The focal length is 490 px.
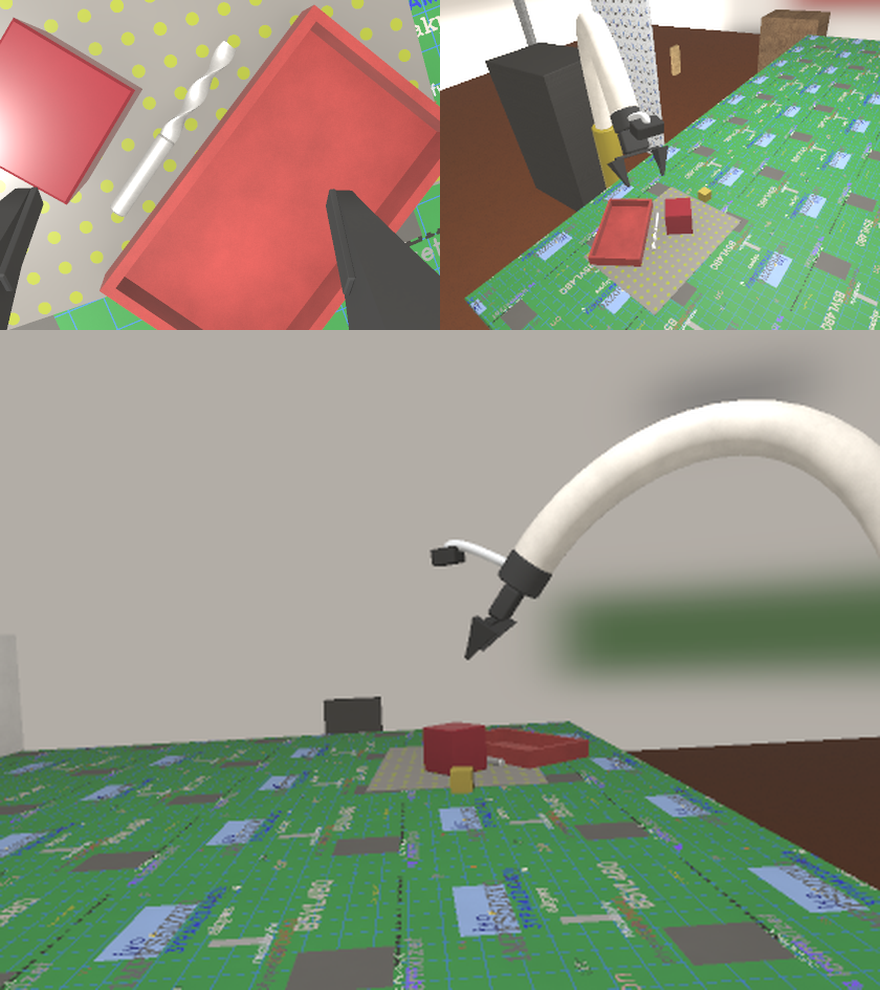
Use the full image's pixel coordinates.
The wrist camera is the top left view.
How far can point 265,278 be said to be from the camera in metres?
0.291

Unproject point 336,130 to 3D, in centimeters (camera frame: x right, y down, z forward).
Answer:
(6.7, -2.0, 28.1)

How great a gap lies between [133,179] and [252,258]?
0.083 m

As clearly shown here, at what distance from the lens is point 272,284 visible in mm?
292

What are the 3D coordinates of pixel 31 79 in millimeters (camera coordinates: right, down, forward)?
(-81, -36, 206)

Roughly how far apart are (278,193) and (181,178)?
59 mm

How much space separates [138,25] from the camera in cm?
26.4

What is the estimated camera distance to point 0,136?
0.209m

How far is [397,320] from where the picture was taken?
0.295 feet

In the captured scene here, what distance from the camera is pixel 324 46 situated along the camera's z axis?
272mm

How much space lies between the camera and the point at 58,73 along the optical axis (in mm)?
207

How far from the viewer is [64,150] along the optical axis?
0.697 ft
